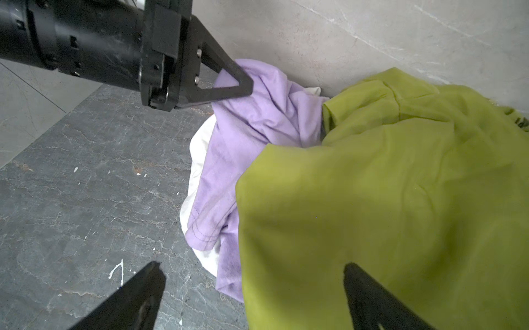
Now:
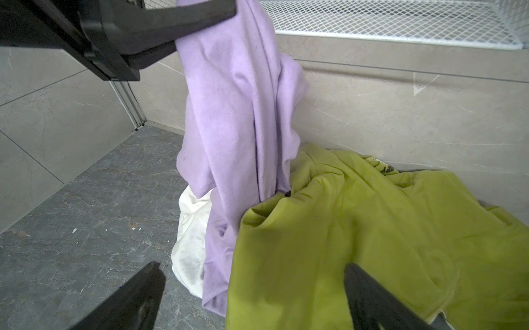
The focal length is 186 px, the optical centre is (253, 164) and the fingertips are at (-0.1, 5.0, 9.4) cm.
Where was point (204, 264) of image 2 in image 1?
[221, 235]
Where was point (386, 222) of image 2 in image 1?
[524, 215]
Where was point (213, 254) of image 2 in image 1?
[232, 225]
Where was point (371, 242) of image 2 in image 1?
[488, 240]
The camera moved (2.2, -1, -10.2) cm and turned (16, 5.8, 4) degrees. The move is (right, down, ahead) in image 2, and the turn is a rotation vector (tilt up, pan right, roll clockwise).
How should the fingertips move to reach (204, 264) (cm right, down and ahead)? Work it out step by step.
Match in image 1: (221, 235)
Lens distortion: small
Without the rotation = (221, 235) rotated by (-16, -5.8, -4) degrees = (202, 310)
Parallax in y = 310 − 264 = 46 px
Pixels from centre = 310 − 164 = 146 px
Depth = (focal length × move down − pixels from centre × move ahead) ÷ parallax = (186 × (-1) − 146 × (-10.2)) ÷ 46 = (-186 − (-1489.2)) ÷ 46 = 1303.2 ÷ 46 = 28.3 cm
Right of the camera ≈ -7.4 cm
Down from the camera ≈ 14.3 cm
From the fingertips = (right, down, depth) − fingertips = (-7.4, 14.3, 28.3) − (-0.1, 5.0, 9.4) = (-7.3, 9.3, 18.9) cm
Is that point where the fingertips would close? no
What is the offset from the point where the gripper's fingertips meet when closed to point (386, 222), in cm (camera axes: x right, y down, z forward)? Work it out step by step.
Match in image 1: (524, 215)
Lens distortion: small
Without the rotation = (524, 215) rotated by (-16, -5.8, -4) degrees = (499, 246)
Parallax in x = 499 − 386 = 113 px
Pixels from centre = 499 − 253 = 246 px
Depth = (focal length × move right − pixels from centre × move ahead) ÷ parallax = (186 × 2.2 − 246 × (-10.2)) ÷ 113 = (409.2 − (-2509.2)) ÷ 113 = 2918.4 ÷ 113 = 25.8 cm
Right of the camera ≈ 18.5 cm
Down from the camera ≈ 7.5 cm
From the fingertips = (right, down, depth) − fingertips = (18.5, 7.5, 25.8) − (-0.1, 5.0, 9.4) = (18.6, 2.5, 16.4) cm
Is that point where the fingertips would close? no
